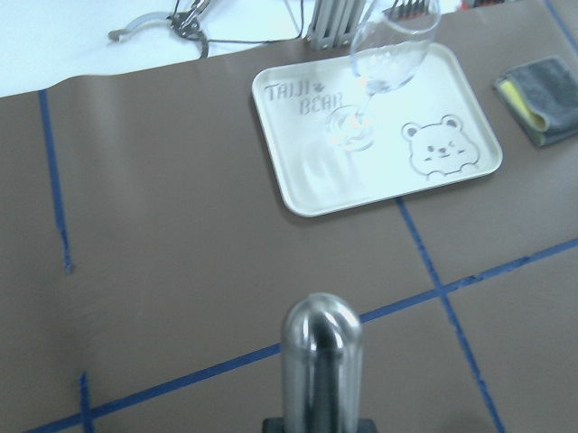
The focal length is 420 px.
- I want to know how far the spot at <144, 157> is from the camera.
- About 52.1 cm
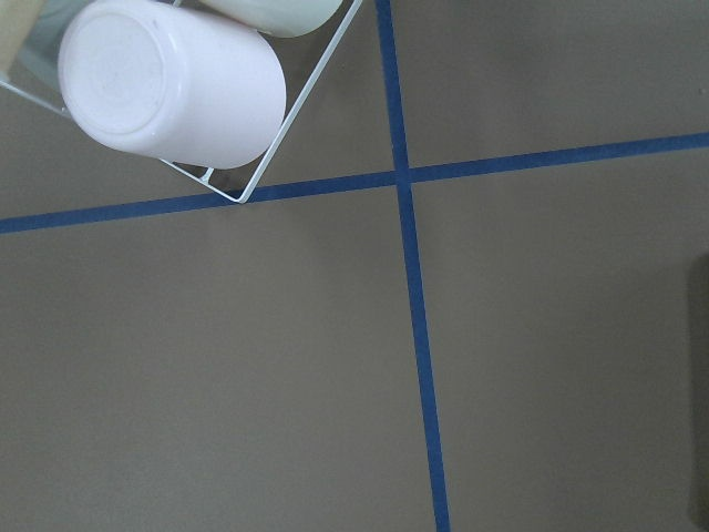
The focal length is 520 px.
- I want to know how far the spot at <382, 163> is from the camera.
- About 35.1 cm
